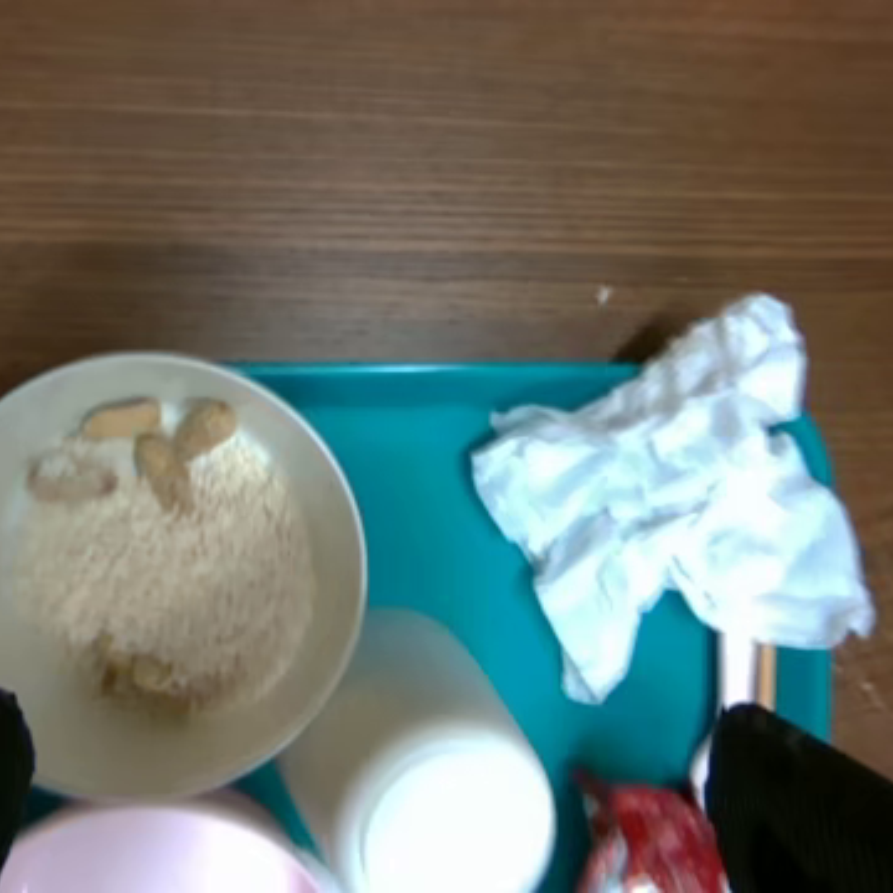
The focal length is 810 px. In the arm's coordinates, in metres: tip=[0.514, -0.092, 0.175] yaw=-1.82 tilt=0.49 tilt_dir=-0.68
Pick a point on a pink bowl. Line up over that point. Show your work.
Pink bowl: at (184, 847)
Spot straight below the gripper: (257, 548)
Offset right in the picture ≈ -0.022 m
Offset up in the picture ≈ -0.076 m
Picture right, in the arm's axes = (cos(yaw), sin(yaw)) = (cos(-1.82), sin(-1.82)) = (-0.247, -0.969)
Picture up, in the arm's axes = (-sin(yaw), cos(yaw)) = (0.969, -0.247)
Move = offset right · picture right + offset up · picture up = -0.022 · (-0.247, -0.969) + (-0.076) · (0.969, -0.247) = (-0.068, 0.040) m
Goal = tip + move = (0.514, -0.092) + (-0.068, 0.040) = (0.446, -0.052) m
Length of the move = √((-0.068)² + 0.040²) = 0.079 m
Lined up already (within 0.02 m)? 0.079 ≥ 0.02, so no
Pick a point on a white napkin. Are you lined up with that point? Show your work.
White napkin: at (648, 494)
Spot straight below the gripper: (257, 548)
Offset right in the picture ≈ 0.124 m
Offset up in the picture ≈ 0.016 m
Picture right, in the arm's axes = (cos(yaw), sin(yaw)) = (cos(-1.82), sin(-1.82)) = (-0.247, -0.969)
Picture up, in the arm's axes = (-sin(yaw), cos(yaw)) = (0.969, -0.247)
Move = offset right · picture right + offset up · picture up = 0.124 · (-0.247, -0.969) + 0.016 · (0.969, -0.247) = (-0.015, -0.124) m
Goal = tip + move = (0.514, -0.092) + (-0.015, -0.124) = (0.499, -0.216) m
Length of the move = √((-0.015)² + (-0.124)²) = 0.125 m
Lined up (within 0.02 m)? 0.125 ≥ 0.02, so no
